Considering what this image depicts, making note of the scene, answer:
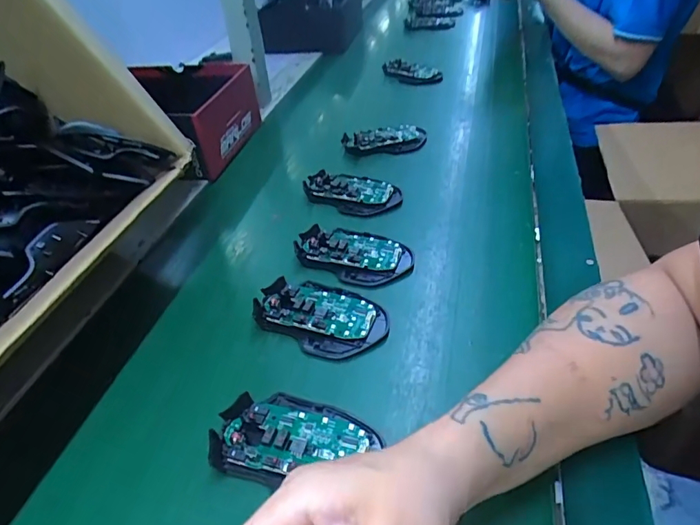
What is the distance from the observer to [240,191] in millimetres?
661

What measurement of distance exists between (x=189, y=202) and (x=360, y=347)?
32.1 centimetres

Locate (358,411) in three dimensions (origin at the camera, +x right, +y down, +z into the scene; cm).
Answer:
(0.6, 10.7, 34.5)

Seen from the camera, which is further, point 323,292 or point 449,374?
point 323,292

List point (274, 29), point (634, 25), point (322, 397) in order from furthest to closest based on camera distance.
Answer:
point (274, 29)
point (634, 25)
point (322, 397)

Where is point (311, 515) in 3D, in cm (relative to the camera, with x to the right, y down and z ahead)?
(-1.7, 11.0, 20.9)

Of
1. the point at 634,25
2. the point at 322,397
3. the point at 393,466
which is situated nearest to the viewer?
the point at 393,466

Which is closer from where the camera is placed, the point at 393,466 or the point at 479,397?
the point at 393,466

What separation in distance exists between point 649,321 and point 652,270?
57mm

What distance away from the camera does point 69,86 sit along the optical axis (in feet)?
1.356

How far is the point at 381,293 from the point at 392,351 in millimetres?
68

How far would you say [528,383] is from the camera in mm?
272

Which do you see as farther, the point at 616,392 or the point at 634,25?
the point at 634,25

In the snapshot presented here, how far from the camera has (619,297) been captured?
1.009ft

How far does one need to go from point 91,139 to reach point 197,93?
0.344 metres

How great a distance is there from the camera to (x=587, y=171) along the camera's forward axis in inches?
40.54

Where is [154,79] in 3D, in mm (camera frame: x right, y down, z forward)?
(-285, -267, 703)

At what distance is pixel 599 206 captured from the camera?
0.744 m

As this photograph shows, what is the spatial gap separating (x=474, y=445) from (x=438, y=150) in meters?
0.489

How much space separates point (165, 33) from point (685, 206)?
1.044 m

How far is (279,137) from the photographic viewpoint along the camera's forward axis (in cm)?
78.3

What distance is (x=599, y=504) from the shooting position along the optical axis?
29.5cm

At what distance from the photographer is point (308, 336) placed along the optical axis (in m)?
0.401
